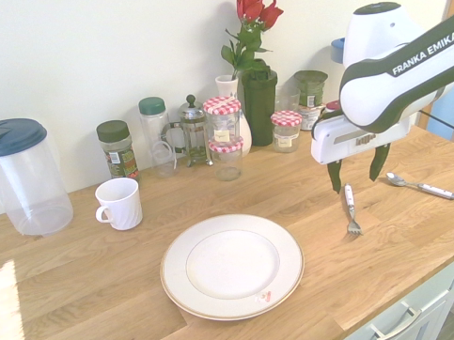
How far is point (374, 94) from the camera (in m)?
0.457
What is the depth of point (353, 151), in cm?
68.2
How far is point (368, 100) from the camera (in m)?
0.466
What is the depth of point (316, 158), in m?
0.664
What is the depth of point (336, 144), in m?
0.655
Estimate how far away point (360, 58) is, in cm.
55.3
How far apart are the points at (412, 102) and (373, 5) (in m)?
0.199
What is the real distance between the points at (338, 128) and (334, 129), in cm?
0.9
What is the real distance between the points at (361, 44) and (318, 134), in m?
0.160
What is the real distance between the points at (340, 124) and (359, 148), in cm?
7.6
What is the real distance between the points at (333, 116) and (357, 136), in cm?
6.6
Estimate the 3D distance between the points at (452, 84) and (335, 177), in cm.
27.1
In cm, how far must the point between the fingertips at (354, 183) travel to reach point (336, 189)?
4.9
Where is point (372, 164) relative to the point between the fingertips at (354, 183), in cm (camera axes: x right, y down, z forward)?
3.4, -3.8, -1.2
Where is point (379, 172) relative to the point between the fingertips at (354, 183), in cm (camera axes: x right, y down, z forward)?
4.7, -2.3, -1.3
